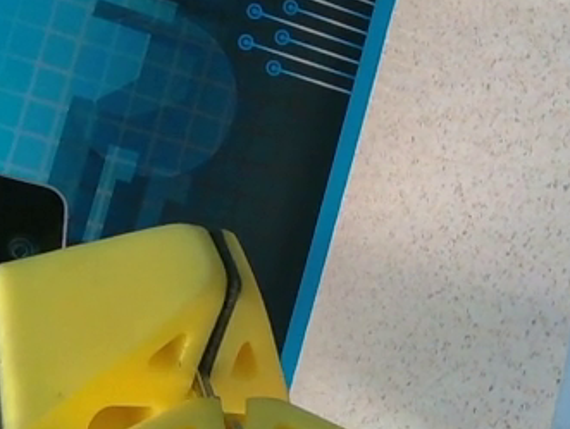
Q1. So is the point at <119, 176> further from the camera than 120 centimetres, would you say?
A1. Nope

